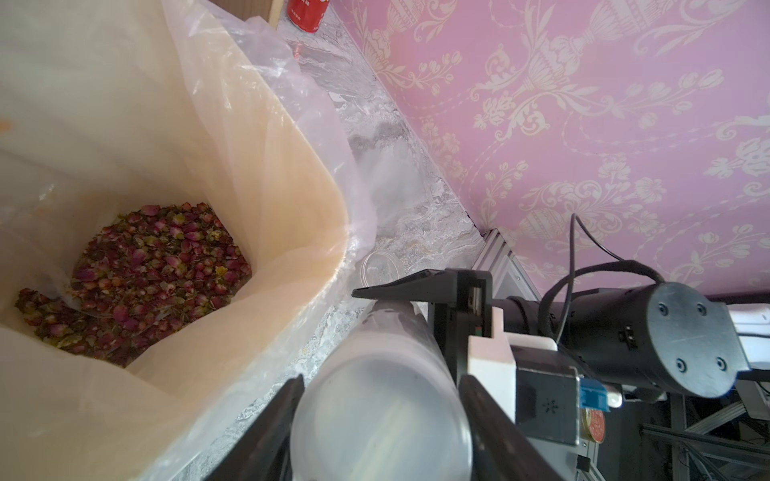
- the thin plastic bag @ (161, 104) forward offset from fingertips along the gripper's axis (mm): 173
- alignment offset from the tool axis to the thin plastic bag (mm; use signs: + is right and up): (-174, +79)
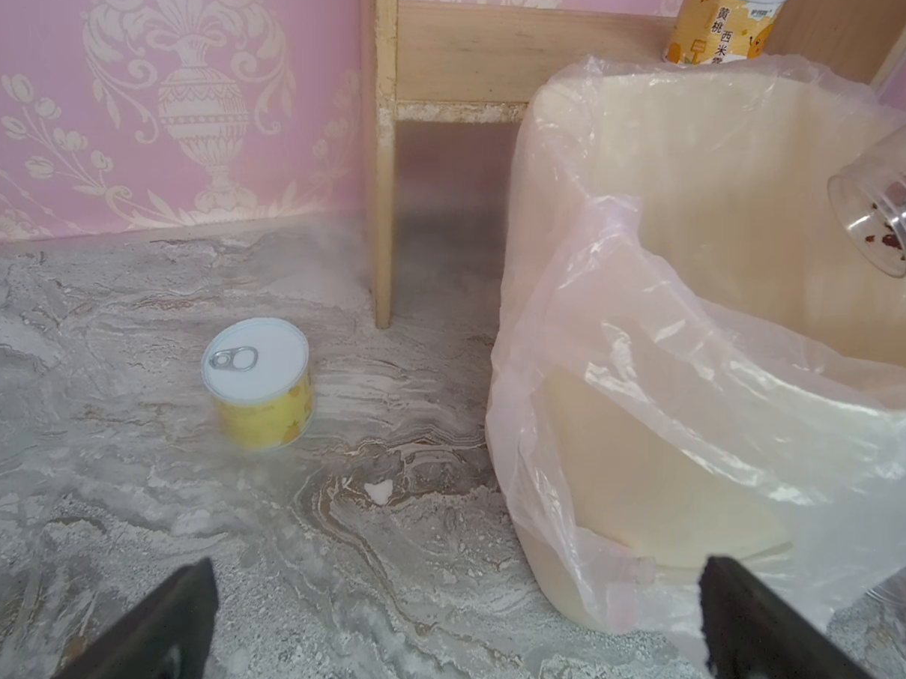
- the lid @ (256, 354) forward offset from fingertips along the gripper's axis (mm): 255
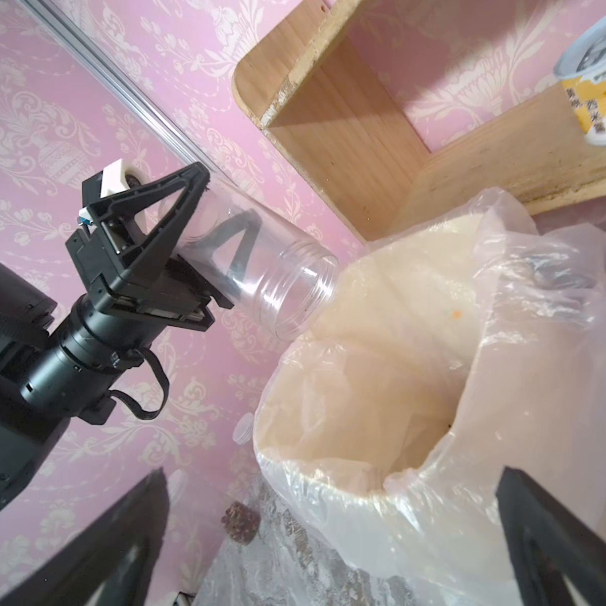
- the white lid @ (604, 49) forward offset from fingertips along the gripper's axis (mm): 231
